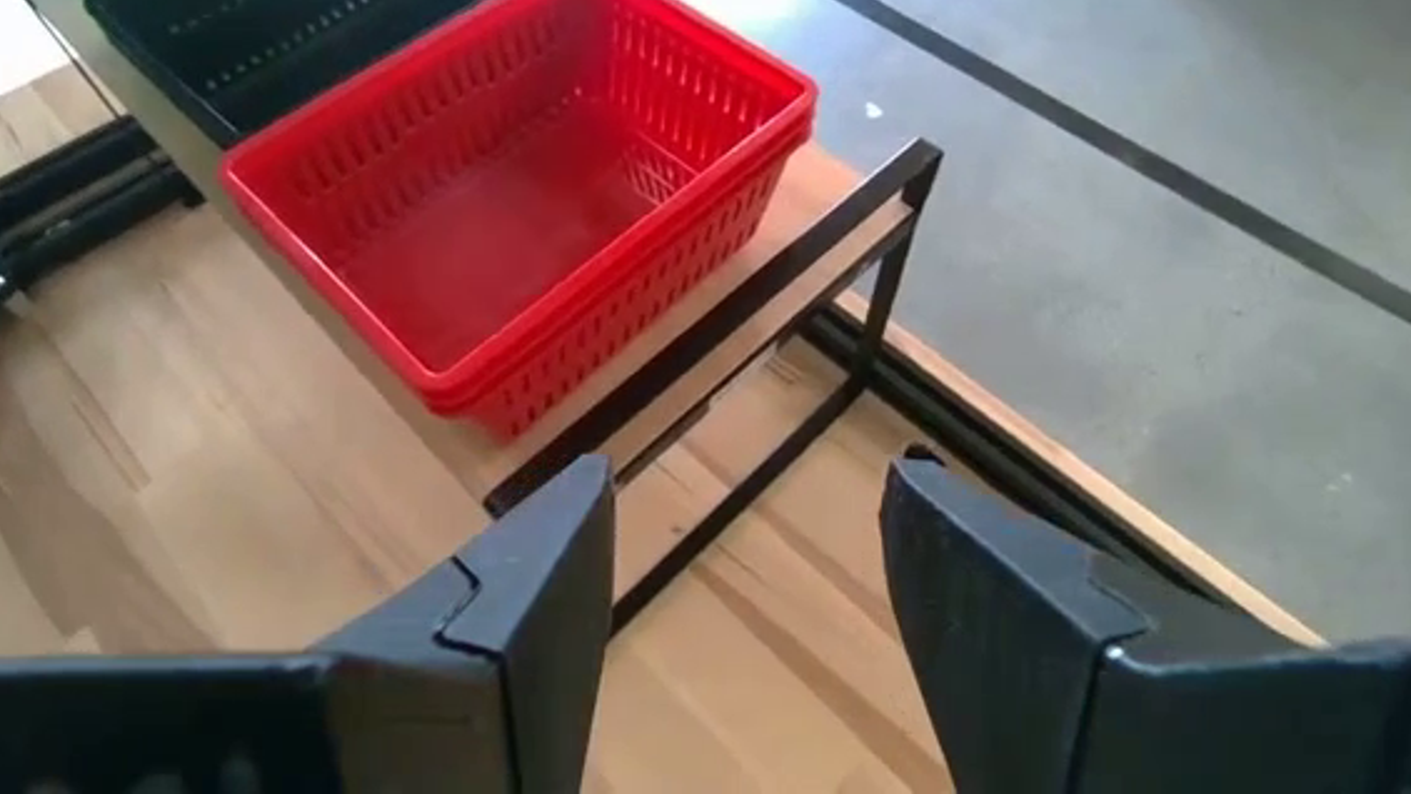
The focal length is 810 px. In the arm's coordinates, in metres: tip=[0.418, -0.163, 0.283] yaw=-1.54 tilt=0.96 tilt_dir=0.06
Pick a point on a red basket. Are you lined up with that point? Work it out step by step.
Red basket: pixel (503, 193)
Where the gripper would land if lowered vertically: (725, 765)
Offset right in the image ~ -0.082 m
Offset up in the image ~ 0.177 m
Image right, in the arm's axes = (cos(yaw), sin(yaw)) = (cos(-1.54), sin(-1.54)) = (0.031, -1.000)
Image up, in the arm's axes = (-sin(yaw), cos(yaw)) = (1.000, 0.031)
Move = offset right * image right + offset up * image up = -0.082 * (0.031, -1.000) + 0.177 * (1.000, 0.031) = (0.174, 0.087) m
New position = tip + move = (0.418, -0.163) + (0.174, 0.087) = (0.592, -0.076) m
Distance to move = sqrt(0.174**2 + 0.087**2) = 0.195 m
Lined up (within 0.02 m)? 0.195 >= 0.02, so no
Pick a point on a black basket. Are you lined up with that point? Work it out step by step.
Black basket: pixel (248, 21)
Where the gripper would land if lowered vertically: (725, 765)
Offset right in the image ~ -0.196 m
Offset up in the image ~ 0.257 m
Image right, in the arm's axes = (cos(yaw), sin(yaw)) = (cos(-1.54), sin(-1.54)) = (0.031, -1.000)
Image up, in the arm's axes = (-sin(yaw), cos(yaw)) = (1.000, 0.031)
Move = offset right * image right + offset up * image up = -0.196 * (0.031, -1.000) + 0.257 * (1.000, 0.031) = (0.251, 0.204) m
New position = tip + move = (0.418, -0.163) + (0.251, 0.204) = (0.669, 0.041) m
Distance to move = sqrt(0.251**2 + 0.204**2) = 0.323 m
Lined up (within 0.02 m)? 0.323 >= 0.02, so no
